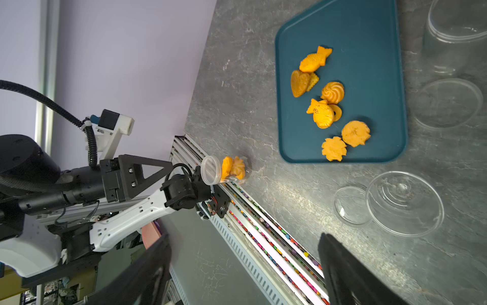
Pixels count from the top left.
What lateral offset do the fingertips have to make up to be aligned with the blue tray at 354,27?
19.8 centimeters to the right
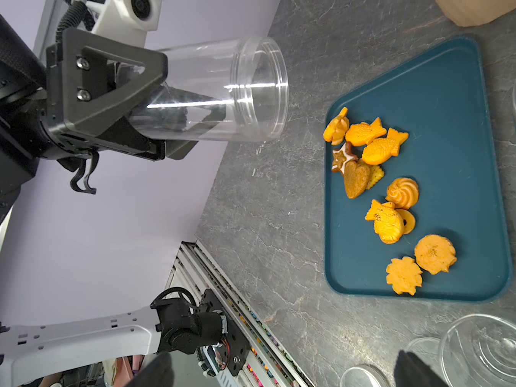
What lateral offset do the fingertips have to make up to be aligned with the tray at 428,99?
19.2 centimeters to the right
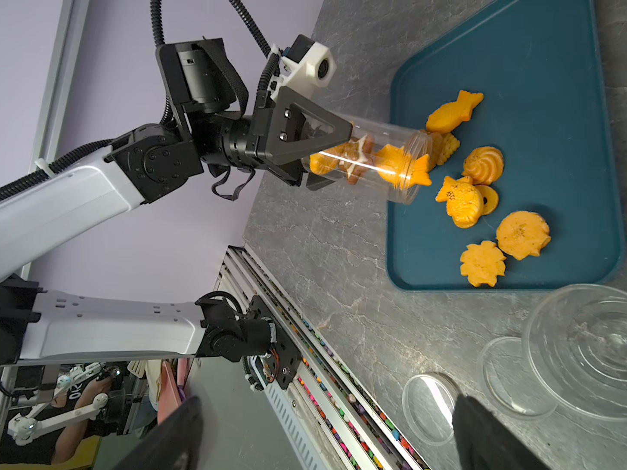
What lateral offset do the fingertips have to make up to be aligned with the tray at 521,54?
20.4 centimeters to the right
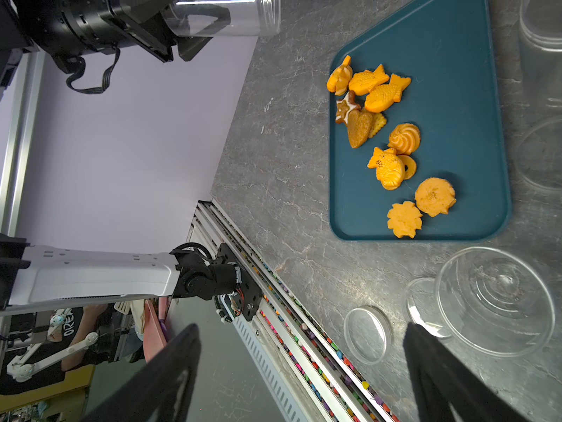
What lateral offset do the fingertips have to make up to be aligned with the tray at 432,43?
16.9 centimeters to the right
